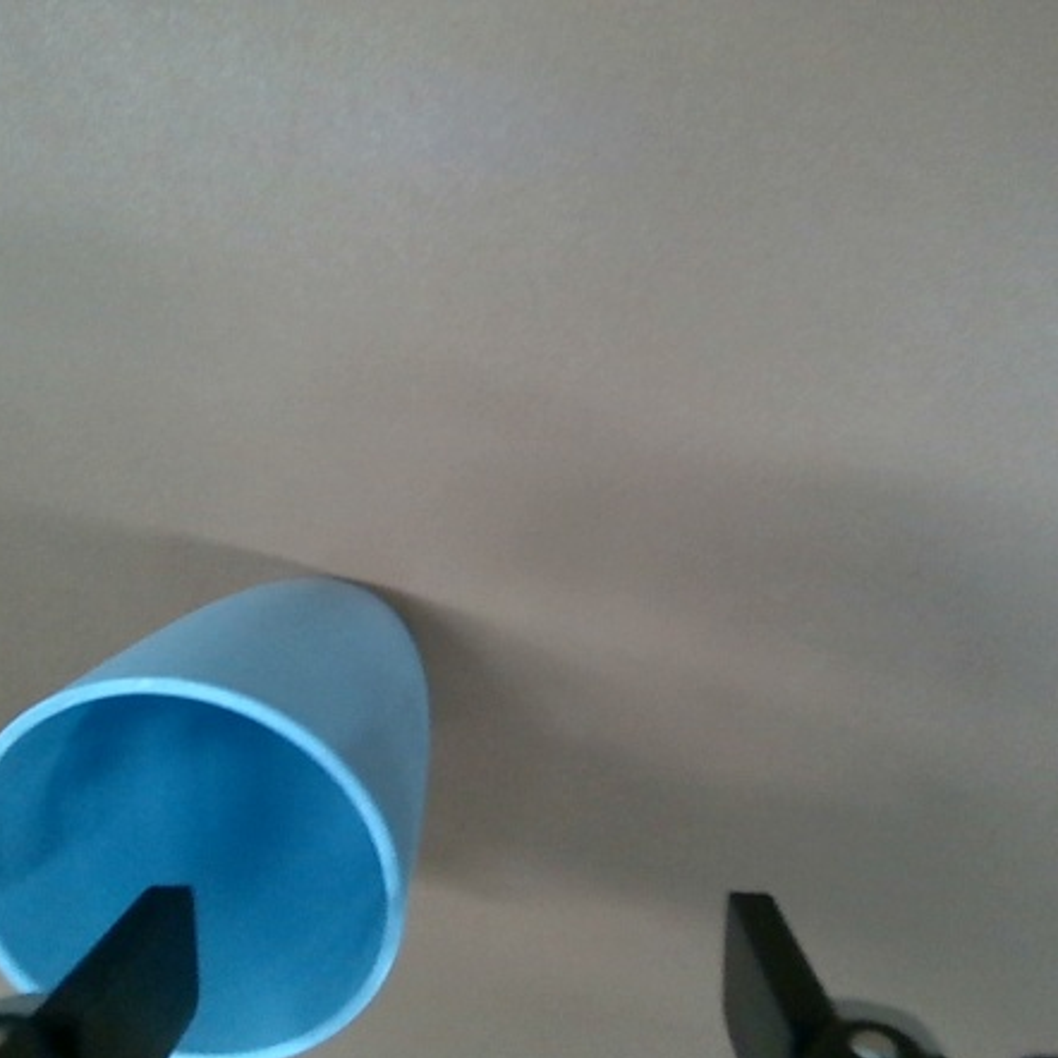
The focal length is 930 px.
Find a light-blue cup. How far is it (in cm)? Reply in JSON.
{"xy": [240, 759], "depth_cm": 24.7}
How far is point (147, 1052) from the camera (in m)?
0.131
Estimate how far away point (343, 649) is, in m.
0.199
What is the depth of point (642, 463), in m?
0.242
